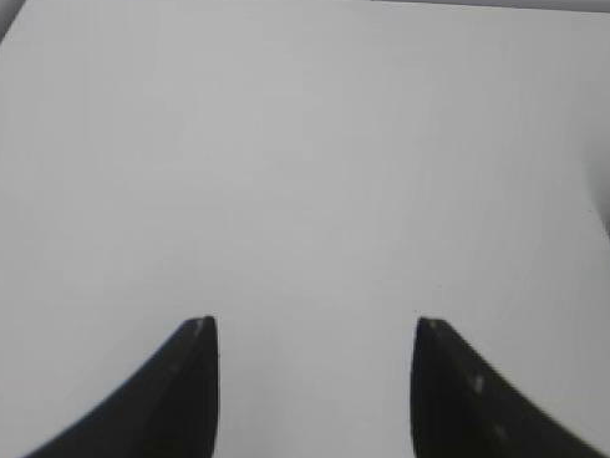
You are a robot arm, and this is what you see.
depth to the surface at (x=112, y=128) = 52 cm
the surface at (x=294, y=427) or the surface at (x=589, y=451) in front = The surface at (x=589, y=451)
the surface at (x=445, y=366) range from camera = 10 cm
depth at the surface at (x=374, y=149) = 52 cm
